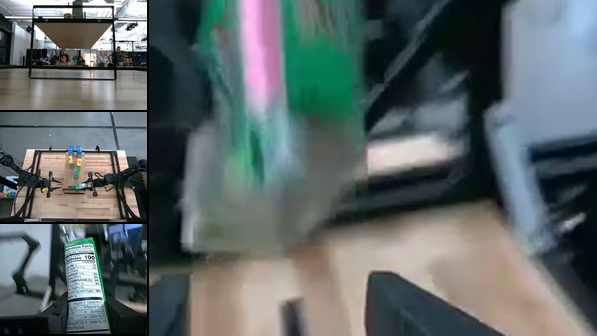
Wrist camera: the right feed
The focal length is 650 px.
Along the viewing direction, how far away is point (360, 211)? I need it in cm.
Point (360, 211) sits about 74.8cm away.
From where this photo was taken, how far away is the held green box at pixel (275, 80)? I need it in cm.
Somewhere near 15.3cm.
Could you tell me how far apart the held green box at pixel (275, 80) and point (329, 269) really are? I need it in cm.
Approximately 52.9cm.
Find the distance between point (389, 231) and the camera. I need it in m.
Roughly 0.725m.
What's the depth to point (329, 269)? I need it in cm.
Depth: 66.6cm.
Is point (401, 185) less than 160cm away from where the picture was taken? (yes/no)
Yes.
